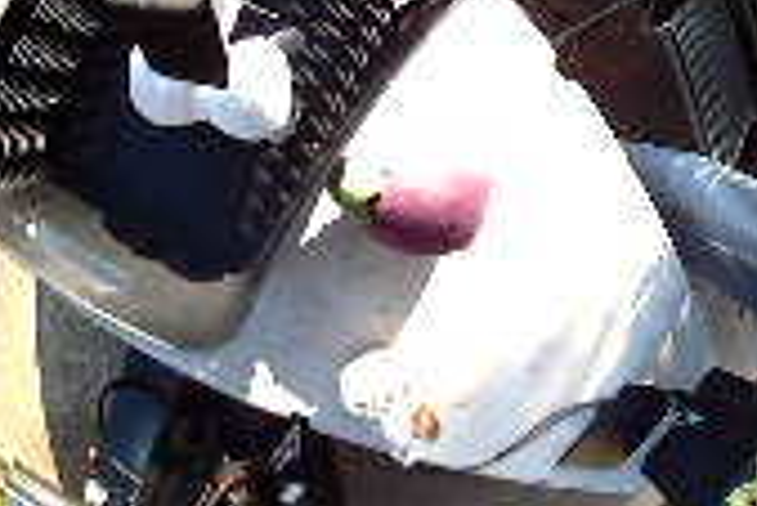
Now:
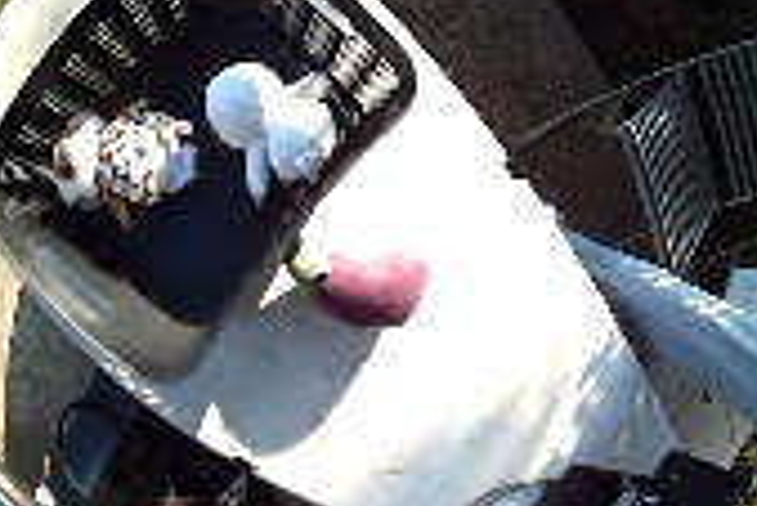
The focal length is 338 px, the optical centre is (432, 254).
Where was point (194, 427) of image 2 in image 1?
[243, 389]
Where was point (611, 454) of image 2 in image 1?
[657, 372]
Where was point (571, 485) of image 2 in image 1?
[621, 406]
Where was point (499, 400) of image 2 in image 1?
[561, 322]
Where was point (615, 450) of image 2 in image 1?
[662, 367]
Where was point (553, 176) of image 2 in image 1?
[590, 82]
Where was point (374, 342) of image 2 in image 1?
[431, 270]
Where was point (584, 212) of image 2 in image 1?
[623, 120]
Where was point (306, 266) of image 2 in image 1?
[355, 189]
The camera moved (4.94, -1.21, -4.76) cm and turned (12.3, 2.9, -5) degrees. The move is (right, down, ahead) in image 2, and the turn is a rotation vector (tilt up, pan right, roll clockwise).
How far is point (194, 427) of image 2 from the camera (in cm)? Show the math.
In image 1: (243, 389)
Lens distortion: too large to triangulate
Estimated depth ≈ 36.4 cm
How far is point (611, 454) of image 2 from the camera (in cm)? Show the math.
In image 1: (657, 372)
Lens distortion: too large to triangulate
Estimated depth ≈ 69.8 cm
